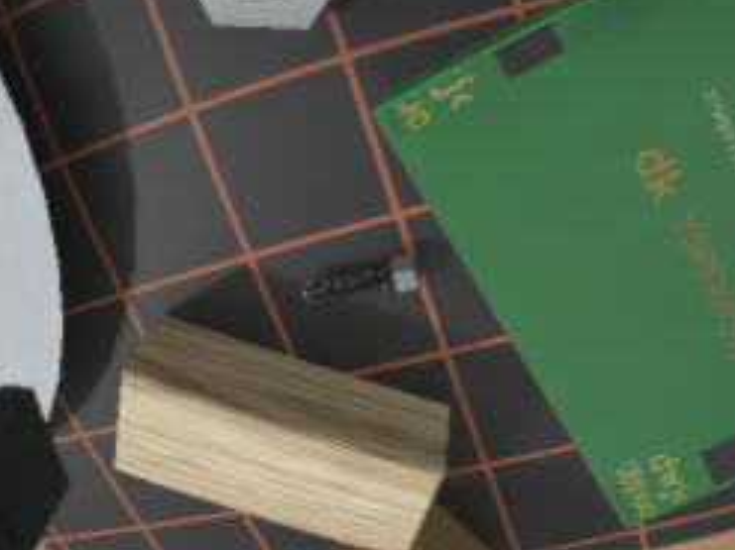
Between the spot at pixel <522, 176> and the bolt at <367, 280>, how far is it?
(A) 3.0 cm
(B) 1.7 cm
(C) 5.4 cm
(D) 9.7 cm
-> C
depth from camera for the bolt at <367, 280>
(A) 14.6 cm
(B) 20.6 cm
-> B
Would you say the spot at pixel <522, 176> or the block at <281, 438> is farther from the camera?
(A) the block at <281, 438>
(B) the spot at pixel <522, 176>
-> A
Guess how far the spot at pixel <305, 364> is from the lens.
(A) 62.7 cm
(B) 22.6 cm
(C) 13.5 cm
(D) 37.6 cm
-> B
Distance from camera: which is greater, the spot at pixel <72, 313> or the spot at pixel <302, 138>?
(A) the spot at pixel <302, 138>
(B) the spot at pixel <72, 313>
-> B
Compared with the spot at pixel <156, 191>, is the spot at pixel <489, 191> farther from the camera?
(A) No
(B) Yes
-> A
